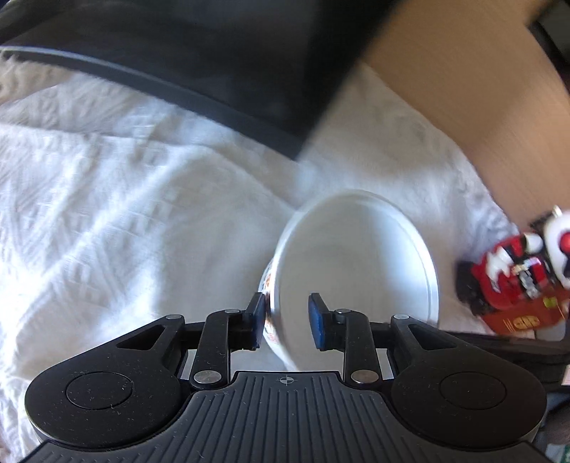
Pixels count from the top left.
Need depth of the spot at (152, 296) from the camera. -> 15.0 centimeters
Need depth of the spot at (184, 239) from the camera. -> 16.8 centimeters
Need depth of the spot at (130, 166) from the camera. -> 16.3 centimeters
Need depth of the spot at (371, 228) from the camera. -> 18.2 centimeters
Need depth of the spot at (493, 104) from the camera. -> 21.8 centimeters
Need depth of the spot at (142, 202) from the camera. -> 15.7 centimeters
